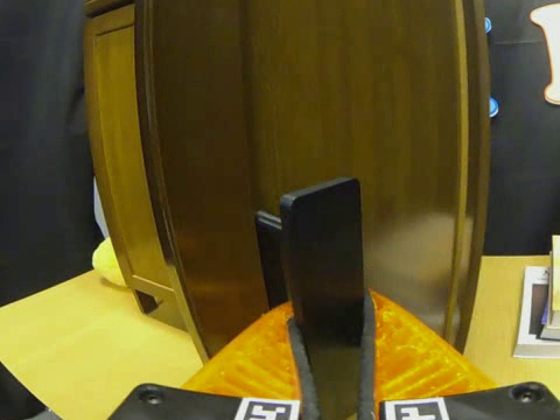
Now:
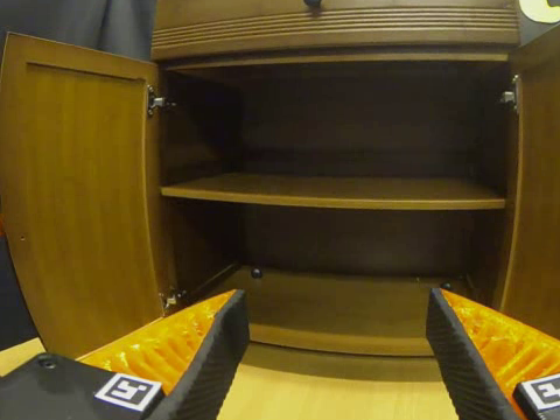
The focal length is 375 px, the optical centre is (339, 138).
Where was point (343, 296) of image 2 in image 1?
hidden
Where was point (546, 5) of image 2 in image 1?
out of view
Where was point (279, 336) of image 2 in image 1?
hidden
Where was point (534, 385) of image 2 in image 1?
on the gripper
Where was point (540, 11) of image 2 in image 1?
out of view
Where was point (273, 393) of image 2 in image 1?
hidden
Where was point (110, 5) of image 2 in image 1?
out of view
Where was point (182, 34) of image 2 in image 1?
out of view
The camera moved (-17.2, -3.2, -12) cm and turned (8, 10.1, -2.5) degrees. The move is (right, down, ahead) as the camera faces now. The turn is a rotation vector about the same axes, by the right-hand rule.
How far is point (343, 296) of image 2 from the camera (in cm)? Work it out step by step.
Match in image 1: hidden, so can't triangulate
Depth by eye ≈ 71.7 cm
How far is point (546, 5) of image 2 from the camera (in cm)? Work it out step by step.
Match in image 1: out of view, so can't triangulate
Depth by eye ≈ 112.9 cm
